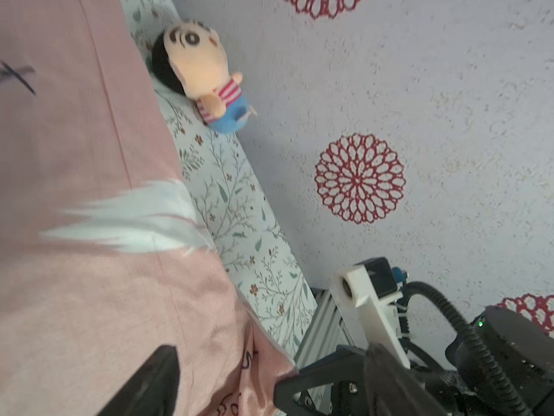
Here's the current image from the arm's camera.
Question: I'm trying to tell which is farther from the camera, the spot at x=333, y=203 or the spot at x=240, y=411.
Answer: spot at x=333, y=203

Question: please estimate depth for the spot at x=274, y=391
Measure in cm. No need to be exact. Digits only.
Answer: 25

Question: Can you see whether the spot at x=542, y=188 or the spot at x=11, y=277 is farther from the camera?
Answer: spot at x=542, y=188

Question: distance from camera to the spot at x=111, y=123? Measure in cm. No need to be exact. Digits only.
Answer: 21

